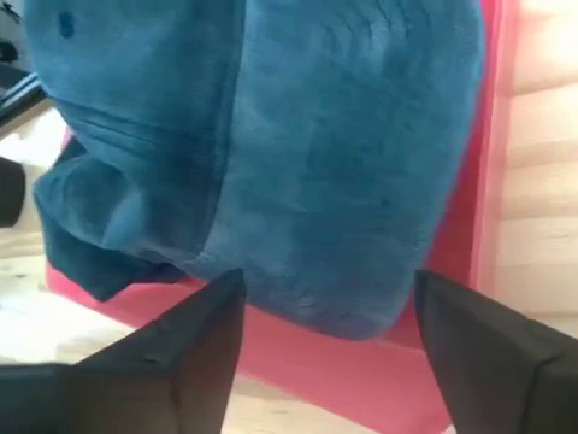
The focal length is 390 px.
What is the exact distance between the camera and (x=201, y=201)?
13.5 cm

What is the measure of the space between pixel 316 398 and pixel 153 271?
0.343ft

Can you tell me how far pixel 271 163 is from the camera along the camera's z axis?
12.6cm

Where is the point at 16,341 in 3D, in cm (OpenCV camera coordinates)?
(-30.5, 13.9, 43.4)

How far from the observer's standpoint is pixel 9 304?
457 mm

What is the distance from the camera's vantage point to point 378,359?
0.181 meters

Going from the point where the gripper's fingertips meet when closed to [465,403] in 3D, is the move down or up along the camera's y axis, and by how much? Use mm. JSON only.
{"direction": "down", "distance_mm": 19}

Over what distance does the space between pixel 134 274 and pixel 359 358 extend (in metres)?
0.116

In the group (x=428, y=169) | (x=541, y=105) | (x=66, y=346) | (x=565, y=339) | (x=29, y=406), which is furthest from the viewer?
(x=66, y=346)

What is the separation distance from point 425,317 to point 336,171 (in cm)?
5.2

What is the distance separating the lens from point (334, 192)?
0.126m

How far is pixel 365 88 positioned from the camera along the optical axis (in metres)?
0.115

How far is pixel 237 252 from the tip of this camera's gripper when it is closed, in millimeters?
43

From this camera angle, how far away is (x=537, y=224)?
5.80 inches

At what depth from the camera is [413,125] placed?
0.390 feet

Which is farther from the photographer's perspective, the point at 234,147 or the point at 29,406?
the point at 234,147

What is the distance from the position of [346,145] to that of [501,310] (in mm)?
65

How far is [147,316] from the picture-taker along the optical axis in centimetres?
26.5

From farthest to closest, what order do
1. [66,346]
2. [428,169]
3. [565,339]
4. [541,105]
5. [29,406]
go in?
[66,346]
[541,105]
[428,169]
[565,339]
[29,406]

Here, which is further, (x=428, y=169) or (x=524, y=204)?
(x=524, y=204)

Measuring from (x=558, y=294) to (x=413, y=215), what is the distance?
0.221ft

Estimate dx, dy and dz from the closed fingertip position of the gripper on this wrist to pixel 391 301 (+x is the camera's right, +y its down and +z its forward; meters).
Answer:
(0.025, 0.011, 0.030)

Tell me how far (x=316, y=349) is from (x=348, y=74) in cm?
14.1

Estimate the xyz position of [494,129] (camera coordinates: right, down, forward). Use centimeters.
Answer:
(8.5, -3.6, 15.9)

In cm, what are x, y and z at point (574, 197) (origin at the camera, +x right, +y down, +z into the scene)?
(10.6, -0.7, 14.1)

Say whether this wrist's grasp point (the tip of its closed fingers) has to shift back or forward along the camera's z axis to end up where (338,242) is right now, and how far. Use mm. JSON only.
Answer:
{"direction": "forward", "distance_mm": 24}

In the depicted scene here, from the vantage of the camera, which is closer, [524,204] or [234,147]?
[234,147]
